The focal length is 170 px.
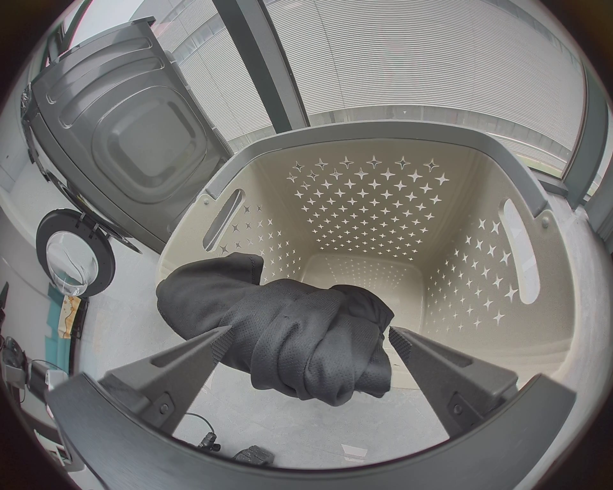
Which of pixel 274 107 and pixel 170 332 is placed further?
pixel 170 332

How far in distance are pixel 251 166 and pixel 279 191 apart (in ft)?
0.242

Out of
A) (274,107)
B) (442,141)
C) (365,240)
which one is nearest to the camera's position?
(442,141)

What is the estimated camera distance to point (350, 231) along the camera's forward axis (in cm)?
37.2

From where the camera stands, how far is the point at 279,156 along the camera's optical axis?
251 millimetres

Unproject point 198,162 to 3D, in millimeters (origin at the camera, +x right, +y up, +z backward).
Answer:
(-305, 232, -386)

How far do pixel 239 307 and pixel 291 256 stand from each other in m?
0.298

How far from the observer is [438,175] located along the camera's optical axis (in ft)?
0.603

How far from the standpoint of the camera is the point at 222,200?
0.229 metres

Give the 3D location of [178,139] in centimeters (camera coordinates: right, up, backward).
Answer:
(-33.1, 27.3, -31.4)

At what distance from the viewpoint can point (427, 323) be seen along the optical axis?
0.281 metres

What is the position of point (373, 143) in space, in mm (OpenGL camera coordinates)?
(90, 136, -192)

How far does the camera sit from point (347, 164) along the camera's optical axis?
9.11 inches

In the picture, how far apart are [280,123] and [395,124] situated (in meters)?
0.475

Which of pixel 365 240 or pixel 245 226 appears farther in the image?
pixel 365 240

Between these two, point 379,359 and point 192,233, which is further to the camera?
point 192,233

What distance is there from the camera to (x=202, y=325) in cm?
10.4

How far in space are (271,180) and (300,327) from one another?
0.257m

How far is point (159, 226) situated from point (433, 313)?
63.0 cm

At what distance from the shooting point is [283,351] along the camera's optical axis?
93mm

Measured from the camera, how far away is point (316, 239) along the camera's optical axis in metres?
0.437

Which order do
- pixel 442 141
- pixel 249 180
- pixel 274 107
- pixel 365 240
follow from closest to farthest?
pixel 442 141 < pixel 249 180 < pixel 365 240 < pixel 274 107

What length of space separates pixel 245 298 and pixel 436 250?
343 millimetres
